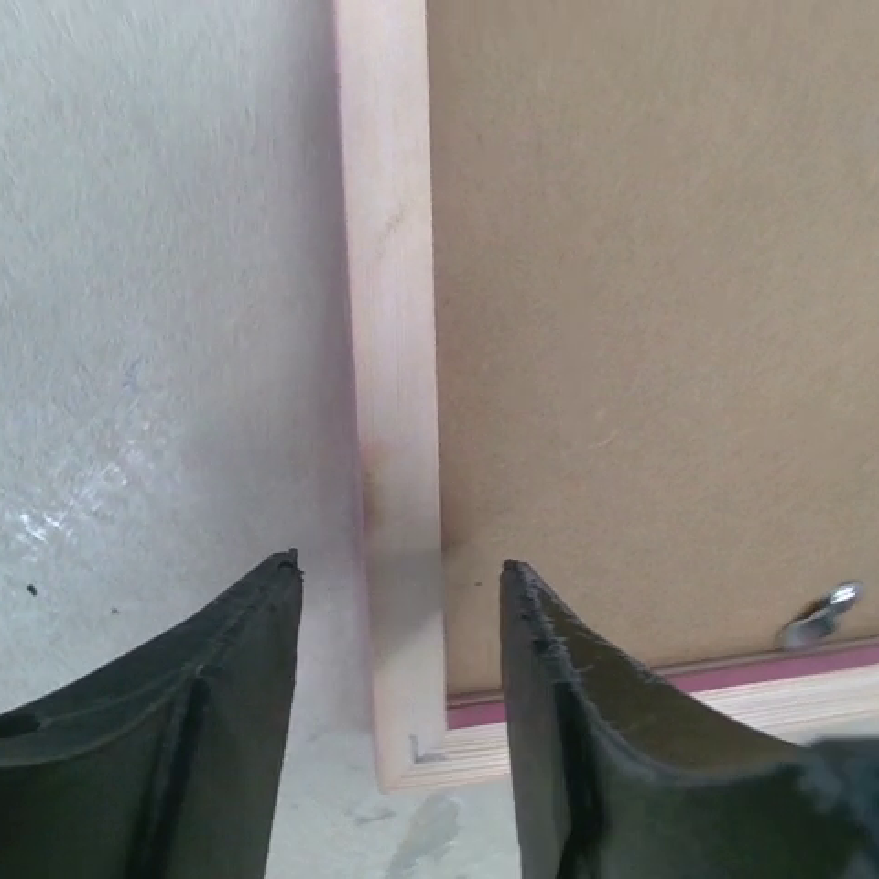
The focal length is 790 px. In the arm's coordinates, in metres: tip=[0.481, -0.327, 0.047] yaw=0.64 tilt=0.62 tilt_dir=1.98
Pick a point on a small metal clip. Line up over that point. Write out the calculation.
Small metal clip: pixel (815, 623)
Spot straight below the gripper: (395, 560)
Offset right in the picture ≈ 0.107 m
Offset up in the picture ≈ -0.030 m
Picture right, in the arm's axes = (cos(yaw), sin(yaw)) = (cos(0.64), sin(0.64)) = (0.802, 0.597)
Picture up, in the arm's axes = (-sin(yaw), cos(yaw)) = (-0.597, 0.802)
Move = offset right × picture right + offset up × picture up = 0.107 × (0.802, 0.597) + (-0.030) × (-0.597, 0.802) = (0.104, 0.040) m
Goal = tip + move = (0.481, -0.327) + (0.104, 0.040) = (0.585, -0.287) m
Distance to move = √(0.104² + 0.040²) = 0.111 m
Lined up already (within 0.02 m)? 0.111 ≥ 0.02, so no
